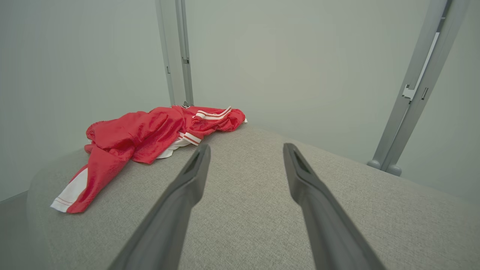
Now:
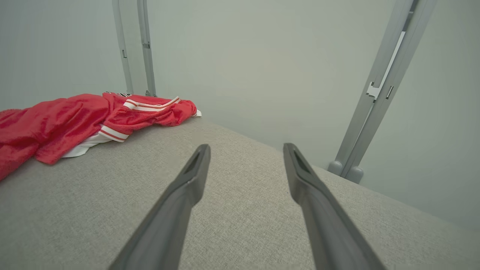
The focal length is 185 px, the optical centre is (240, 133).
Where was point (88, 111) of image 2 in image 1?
[172, 120]
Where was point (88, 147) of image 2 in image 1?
[173, 150]
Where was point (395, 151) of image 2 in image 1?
[433, 149]
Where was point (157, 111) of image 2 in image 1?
[218, 119]
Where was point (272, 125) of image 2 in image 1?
[308, 128]
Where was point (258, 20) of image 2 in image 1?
[294, 34]
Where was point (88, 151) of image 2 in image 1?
[173, 153]
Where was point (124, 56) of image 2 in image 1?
[168, 72]
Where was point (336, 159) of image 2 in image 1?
[373, 158]
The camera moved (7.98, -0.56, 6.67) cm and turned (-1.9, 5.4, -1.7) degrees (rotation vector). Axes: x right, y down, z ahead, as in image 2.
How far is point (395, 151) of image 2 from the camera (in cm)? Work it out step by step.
Match in image 1: (433, 149)
Lens distortion: too large to triangulate
Depth by eye ≈ 49.3 cm
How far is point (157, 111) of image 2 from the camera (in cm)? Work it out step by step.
Match in image 1: (218, 119)
Lens distortion: small
Corrected for the turn = (218, 119) rotated by (1.9, -5.4, 1.7) degrees = (200, 112)
Shift in x = 200 - 157 = 43 px
Pixels from centre = 200 - 240 = -40 px
Depth = (focal length · move right - pixels from centre · move ahead) / shift = (185 · 7.98 - (-40) · 6.67) / 43 = (1476.3 - (-266.8)) / 43 = 1743.1 / 43 = 40.5 cm
